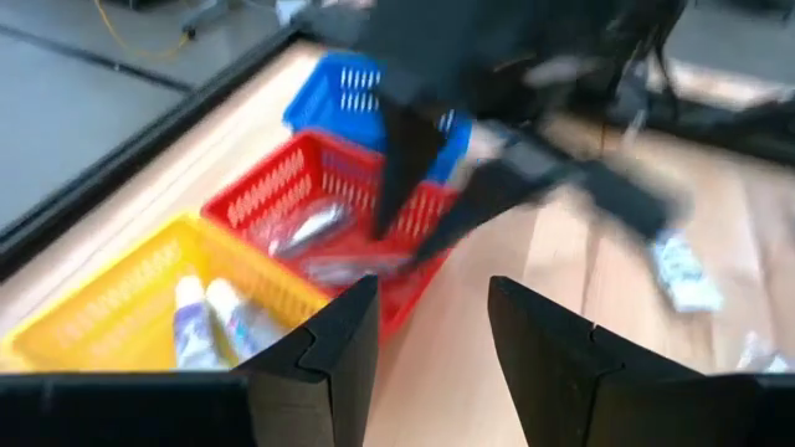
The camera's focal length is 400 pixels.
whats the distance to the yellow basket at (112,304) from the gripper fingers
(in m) The gap is 0.224 m.
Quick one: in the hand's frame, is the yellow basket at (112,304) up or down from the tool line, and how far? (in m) Go 0.069 m down.
